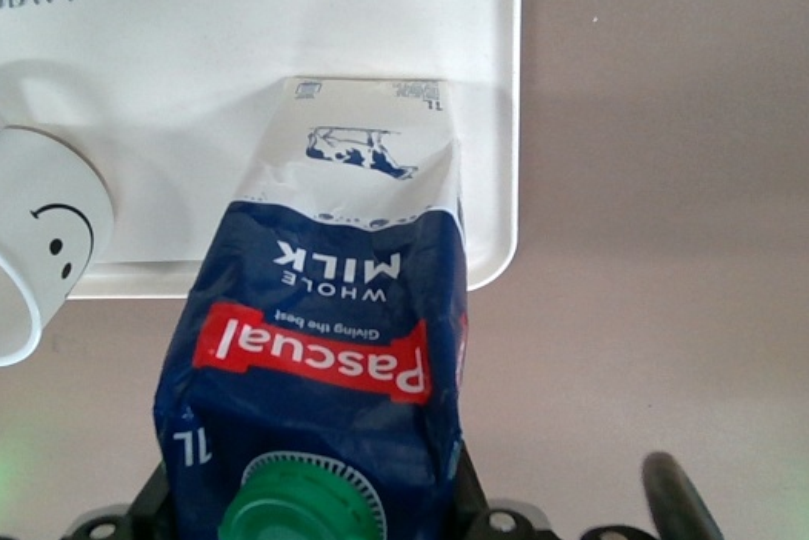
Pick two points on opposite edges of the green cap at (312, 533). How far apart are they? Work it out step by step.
Actual size ≈ 3.2 cm
Edges: (219, 533), (383, 533)
Apparent size = 383 − 219 = 164 px
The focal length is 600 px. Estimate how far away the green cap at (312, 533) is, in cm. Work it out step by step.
Distance = focal length × actual size / apparent size = 600 × 3.2 / 164 = 11.7 cm
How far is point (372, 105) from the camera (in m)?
0.245
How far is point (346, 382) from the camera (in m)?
0.125
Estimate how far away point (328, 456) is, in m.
0.114
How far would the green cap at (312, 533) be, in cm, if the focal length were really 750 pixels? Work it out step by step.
Distance = focal length × actual size / apparent size = 750 × 3.2 / 164 = 14.6 cm
